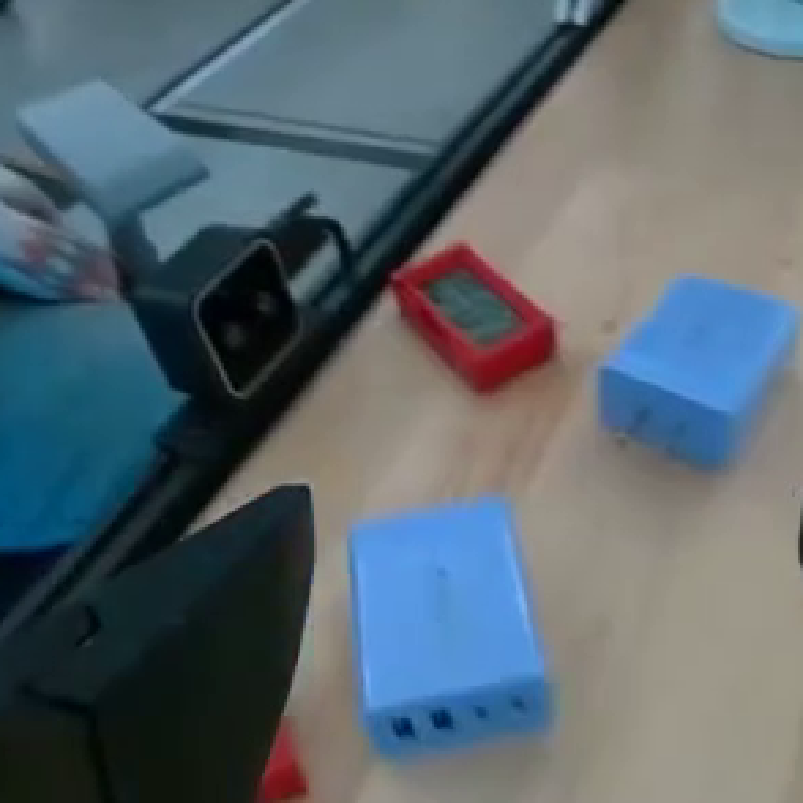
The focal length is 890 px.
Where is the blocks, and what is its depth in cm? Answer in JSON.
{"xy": [443, 618], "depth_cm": 22.0}
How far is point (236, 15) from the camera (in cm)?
262.4
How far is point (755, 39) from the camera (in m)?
0.477
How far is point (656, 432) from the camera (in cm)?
28.0
